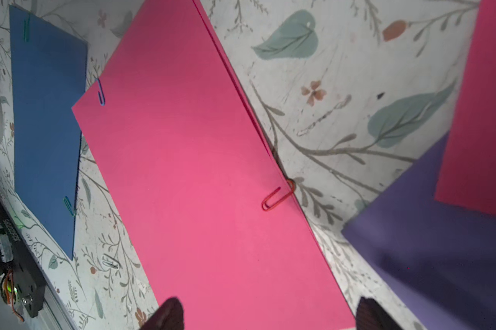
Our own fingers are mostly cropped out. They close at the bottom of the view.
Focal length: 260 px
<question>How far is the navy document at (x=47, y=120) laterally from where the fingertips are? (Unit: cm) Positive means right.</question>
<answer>-23</answer>
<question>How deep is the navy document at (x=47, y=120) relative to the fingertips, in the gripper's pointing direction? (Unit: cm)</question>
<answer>19</answer>
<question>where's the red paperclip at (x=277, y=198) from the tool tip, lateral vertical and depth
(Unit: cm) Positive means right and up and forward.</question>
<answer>(0, 1, 5)</answer>
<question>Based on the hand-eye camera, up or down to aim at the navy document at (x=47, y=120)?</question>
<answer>up</answer>
